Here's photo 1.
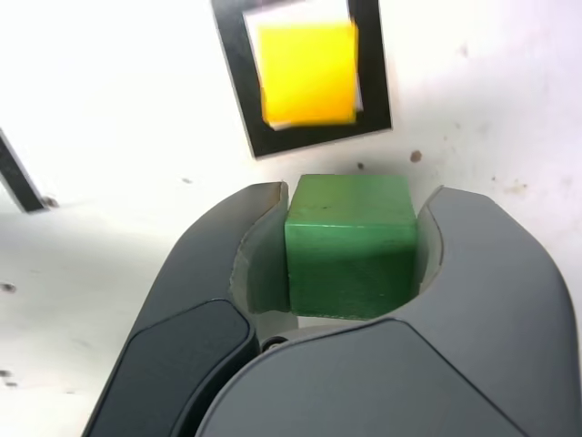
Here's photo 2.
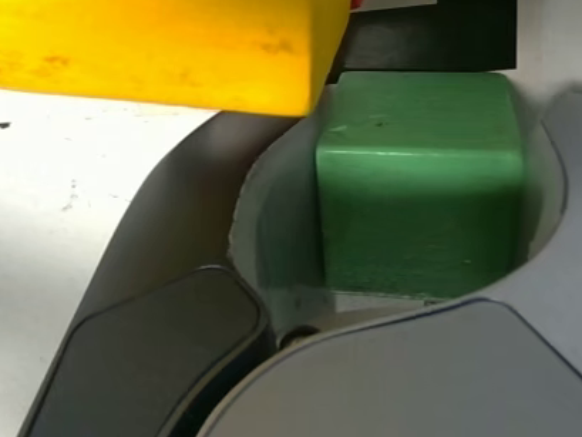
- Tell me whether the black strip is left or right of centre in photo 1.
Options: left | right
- left
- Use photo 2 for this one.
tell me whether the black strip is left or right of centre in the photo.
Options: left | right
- right
